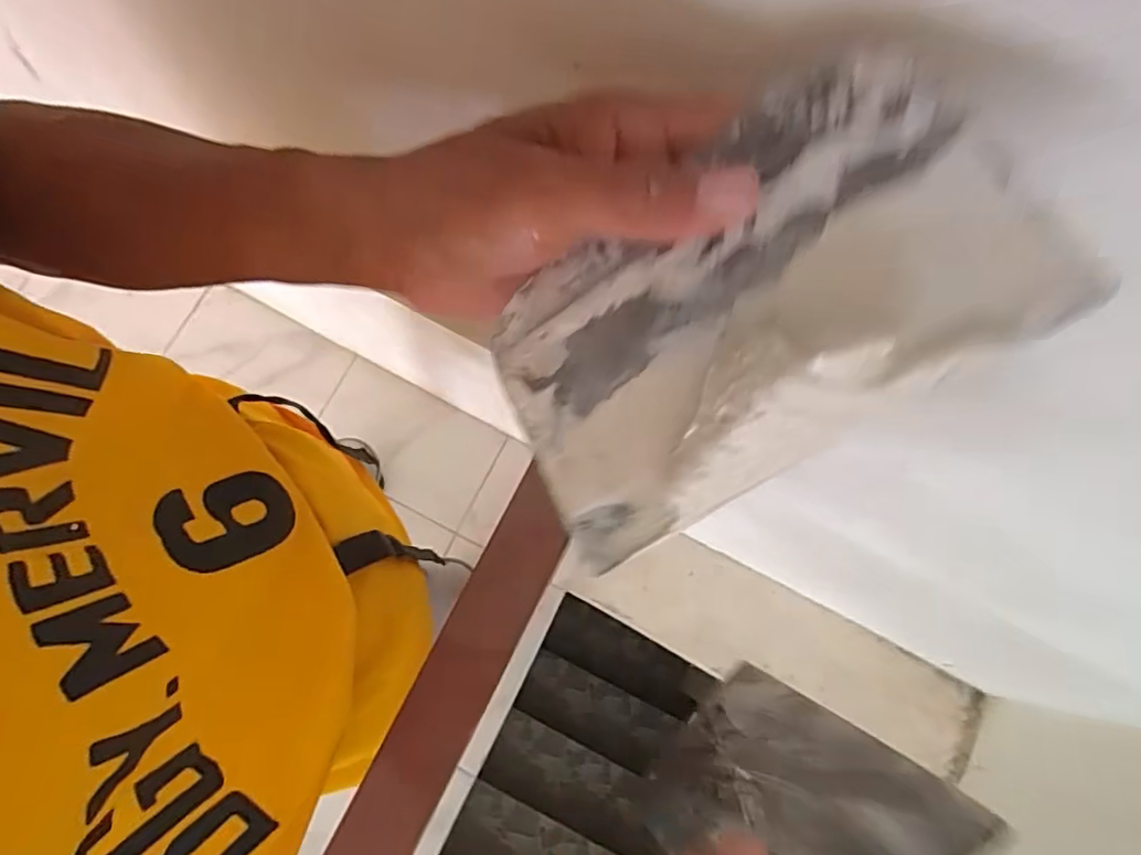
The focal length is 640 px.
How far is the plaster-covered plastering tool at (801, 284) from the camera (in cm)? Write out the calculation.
Opposite edges: (518, 426), (1005, 163)
Actual span across the line of sight ≈ 15.4 cm
Span in pixels = √((1005 - 518)² + (426 - 163)²) = 553 px
Distance from the camera = focal length × actual span / span in pixels = 640 × 15.4 / 553 = 17.8 cm
